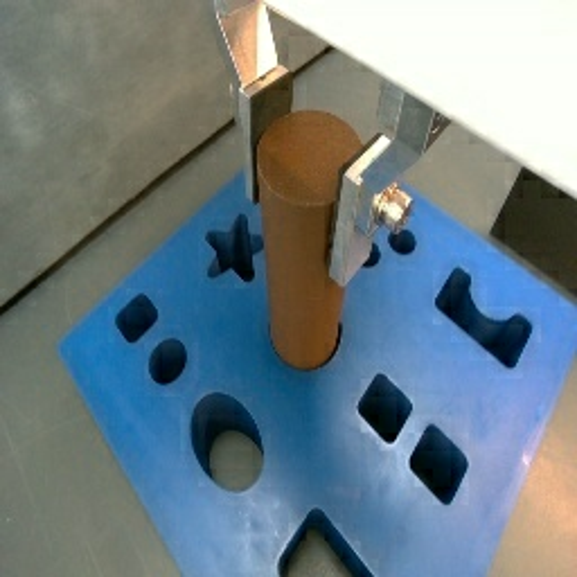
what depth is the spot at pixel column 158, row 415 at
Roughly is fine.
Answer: About 193 millimetres
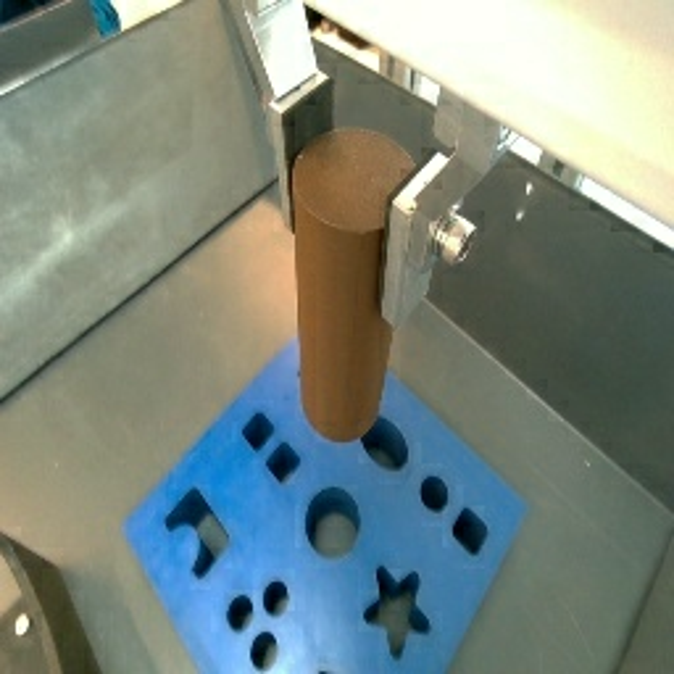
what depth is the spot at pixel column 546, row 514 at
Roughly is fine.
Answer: About 365 millimetres
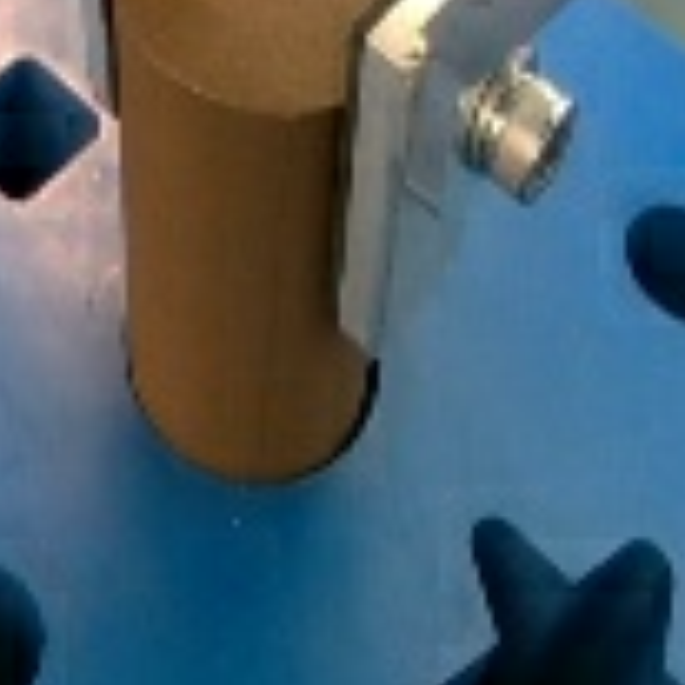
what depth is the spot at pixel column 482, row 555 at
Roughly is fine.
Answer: About 173 millimetres
